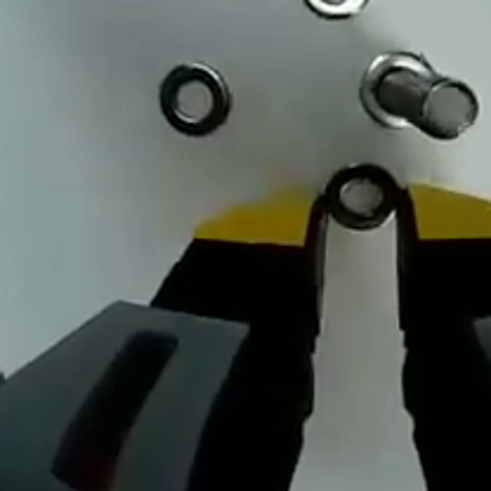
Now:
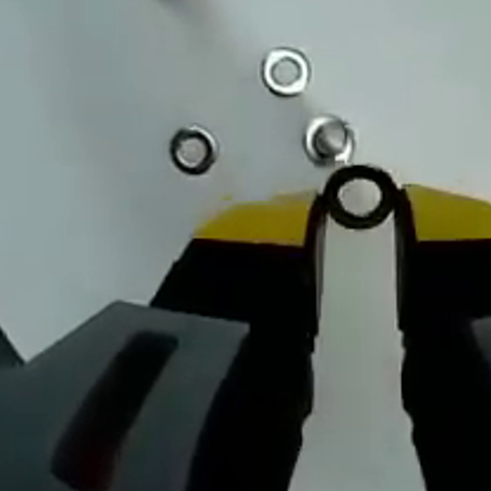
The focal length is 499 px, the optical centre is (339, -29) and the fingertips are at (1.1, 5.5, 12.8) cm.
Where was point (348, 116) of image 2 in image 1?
[422, 51]
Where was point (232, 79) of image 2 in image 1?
out of view
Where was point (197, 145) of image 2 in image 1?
[200, 91]
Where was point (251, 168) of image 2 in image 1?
[278, 127]
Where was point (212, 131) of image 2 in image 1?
[220, 71]
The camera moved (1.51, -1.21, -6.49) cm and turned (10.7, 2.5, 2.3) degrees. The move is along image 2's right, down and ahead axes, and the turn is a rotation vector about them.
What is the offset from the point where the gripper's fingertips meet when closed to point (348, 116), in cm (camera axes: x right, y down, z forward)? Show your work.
In image 1: (422, 51)
Lens distortion: small
With the camera's turn undone = (422, 51) rotated by (-10.7, -2.5, -2.3) degrees = (408, 147)
Parallax in x = 408 - 348 = 60 px
Pixels from centre = 408 - 339 = 69 px
Depth = (focal length * move right - pixels from centre * move ahead) / parallax = (499 * 1.51 - 69 * (-6.49)) / 60 = (753.49 - (-447.81)) / 60 = 1201.3 / 60 = 20.0 cm
Right of the camera ≈ 0.4 cm
Down from the camera ≈ 6.0 cm
Offset = (right, down, depth) - fingertips = (0.4, 6.0, 20.0) - (1.1, 5.5, 12.8) = (-0.7, 0.5, 7.2) cm
Would closing now pinch that exact spot? no
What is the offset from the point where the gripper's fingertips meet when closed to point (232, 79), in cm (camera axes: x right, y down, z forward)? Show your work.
In image 1: out of view, so can't triangulate
Estimated depth ≈ 19.5 cm
Right of the camera = (x - centre x) * depth / focal length = (232 - 339) * 19.5 / 499 = -4.2 cm
Down from the camera = (y - centre y) * depth / focal length = (79 - (-29)) * 19.5 / 499 = 4.2 cm
Offset = (right, down, depth) - fingertips = (-4.2, 4.2, 19.5) - (1.1, 5.5, 12.8) = (-5.3, -1.3, 6.7) cm
Would closing now pinch that exact spot? no
